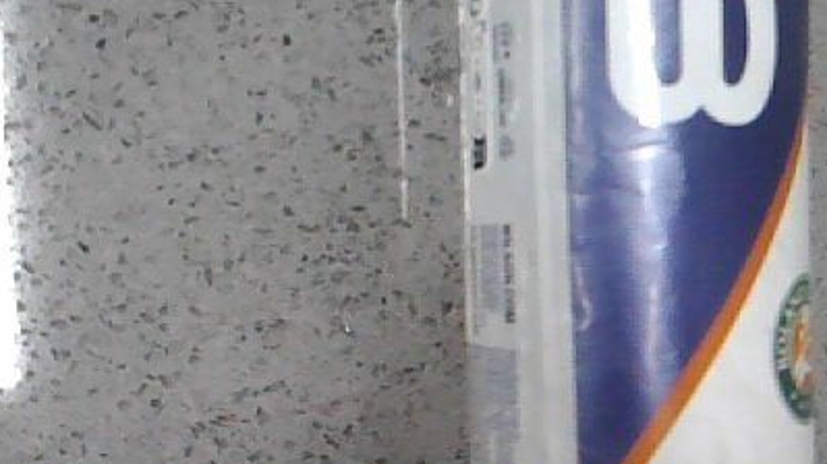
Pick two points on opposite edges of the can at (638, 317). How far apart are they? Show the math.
True size: about 5.5 cm
Endpoints: (466, 320), (808, 315)
Apparent size = sqrt((808 - 466)^2 + (320 - 315)^2) = 342 px
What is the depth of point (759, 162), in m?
0.151
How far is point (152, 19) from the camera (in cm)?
22.8
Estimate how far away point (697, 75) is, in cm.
14.6
